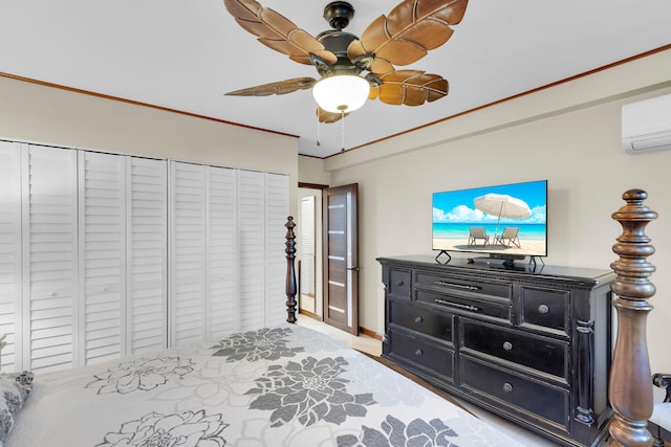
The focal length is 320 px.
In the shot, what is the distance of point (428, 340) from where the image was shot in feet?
9.11

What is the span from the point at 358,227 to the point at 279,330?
2261 millimetres

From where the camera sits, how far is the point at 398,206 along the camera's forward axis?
12.6 feet

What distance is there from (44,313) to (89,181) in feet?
3.47

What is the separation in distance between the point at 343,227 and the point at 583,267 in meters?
2.68

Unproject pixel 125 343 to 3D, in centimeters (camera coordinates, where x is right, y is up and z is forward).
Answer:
(-179, -103, 270)

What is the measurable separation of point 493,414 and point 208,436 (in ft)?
7.24

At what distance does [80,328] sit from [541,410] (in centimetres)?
344

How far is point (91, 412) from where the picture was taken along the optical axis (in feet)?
4.14

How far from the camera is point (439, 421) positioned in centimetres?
122

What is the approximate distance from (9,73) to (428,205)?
367cm

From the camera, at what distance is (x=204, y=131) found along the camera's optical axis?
3156 millimetres

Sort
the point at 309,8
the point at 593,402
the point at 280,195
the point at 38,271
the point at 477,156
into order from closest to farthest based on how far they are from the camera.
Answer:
1. the point at 309,8
2. the point at 593,402
3. the point at 38,271
4. the point at 477,156
5. the point at 280,195

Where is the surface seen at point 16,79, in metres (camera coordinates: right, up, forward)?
(-2.33, 1.05, 2.31)

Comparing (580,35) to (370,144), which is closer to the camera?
(580,35)

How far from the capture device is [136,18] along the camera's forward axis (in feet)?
5.38

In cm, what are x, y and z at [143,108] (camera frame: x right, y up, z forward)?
(-171, 103, 282)

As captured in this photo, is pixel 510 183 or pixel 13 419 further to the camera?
pixel 510 183

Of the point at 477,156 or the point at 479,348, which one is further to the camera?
the point at 477,156

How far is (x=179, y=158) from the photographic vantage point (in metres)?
3.02

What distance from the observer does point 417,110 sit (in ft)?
9.48

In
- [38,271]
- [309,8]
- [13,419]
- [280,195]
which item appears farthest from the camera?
[280,195]

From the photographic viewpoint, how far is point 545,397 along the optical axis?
2074mm
